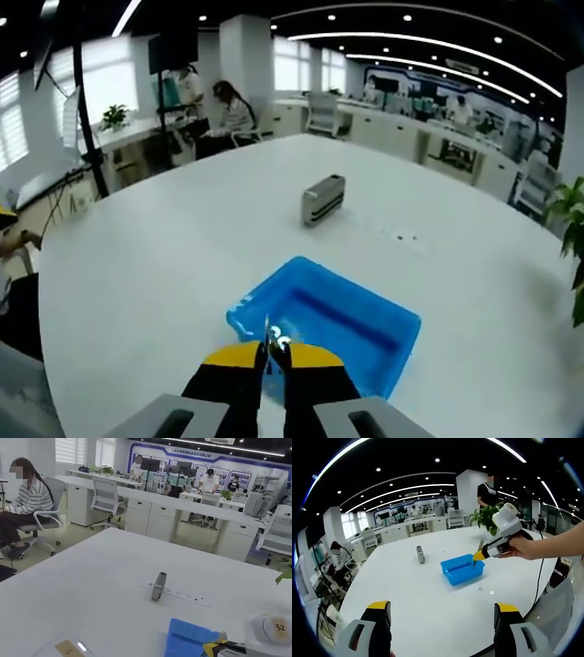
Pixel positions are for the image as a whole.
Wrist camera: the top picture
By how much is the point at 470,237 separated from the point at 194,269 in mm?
567

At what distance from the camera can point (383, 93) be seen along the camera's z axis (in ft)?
14.612

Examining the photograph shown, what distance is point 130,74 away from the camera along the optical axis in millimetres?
2651

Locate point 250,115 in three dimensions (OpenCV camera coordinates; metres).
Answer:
(-0.379, -0.995, 2.061)

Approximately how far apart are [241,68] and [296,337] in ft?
13.118

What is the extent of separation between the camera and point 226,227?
41.9 centimetres

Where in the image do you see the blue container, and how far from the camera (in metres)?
(325, 322), 0.257 metres

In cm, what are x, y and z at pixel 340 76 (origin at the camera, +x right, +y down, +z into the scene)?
(148.2, -416.9, 580.6)

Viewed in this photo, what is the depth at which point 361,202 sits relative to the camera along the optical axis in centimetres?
52.3

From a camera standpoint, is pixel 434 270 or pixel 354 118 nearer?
pixel 434 270

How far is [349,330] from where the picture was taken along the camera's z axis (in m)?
0.248

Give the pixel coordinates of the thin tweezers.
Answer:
(268,333)

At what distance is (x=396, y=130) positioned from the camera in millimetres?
2198

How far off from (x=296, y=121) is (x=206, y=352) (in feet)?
10.228

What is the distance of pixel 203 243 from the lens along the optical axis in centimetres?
37.6

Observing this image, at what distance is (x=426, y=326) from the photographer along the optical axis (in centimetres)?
24.7

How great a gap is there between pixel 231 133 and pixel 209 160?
1.408 meters

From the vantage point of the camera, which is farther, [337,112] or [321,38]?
[321,38]

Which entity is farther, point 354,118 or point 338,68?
point 338,68
